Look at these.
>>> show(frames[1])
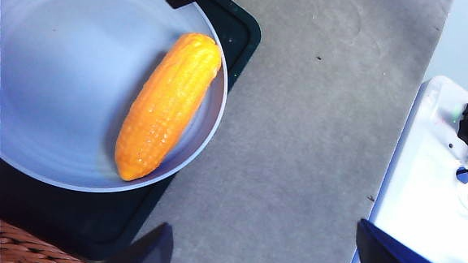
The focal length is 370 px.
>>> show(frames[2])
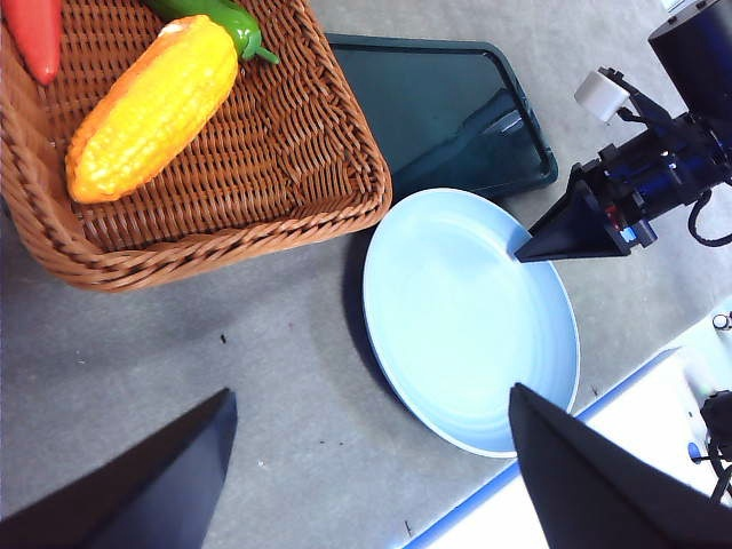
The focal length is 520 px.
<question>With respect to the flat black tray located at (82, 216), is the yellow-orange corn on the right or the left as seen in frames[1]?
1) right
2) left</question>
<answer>1</answer>
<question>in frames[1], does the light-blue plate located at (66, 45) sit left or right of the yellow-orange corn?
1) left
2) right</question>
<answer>1</answer>
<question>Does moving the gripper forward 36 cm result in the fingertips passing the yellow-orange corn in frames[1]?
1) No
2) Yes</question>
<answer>2</answer>
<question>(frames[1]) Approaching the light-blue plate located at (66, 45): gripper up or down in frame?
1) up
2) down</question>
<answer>1</answer>
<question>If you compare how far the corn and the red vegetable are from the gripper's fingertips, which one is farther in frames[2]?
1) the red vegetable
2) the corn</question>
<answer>1</answer>
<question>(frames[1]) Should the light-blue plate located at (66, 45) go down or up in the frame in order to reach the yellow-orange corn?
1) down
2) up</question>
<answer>1</answer>
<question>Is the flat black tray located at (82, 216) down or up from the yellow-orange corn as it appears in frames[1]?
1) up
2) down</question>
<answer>2</answer>
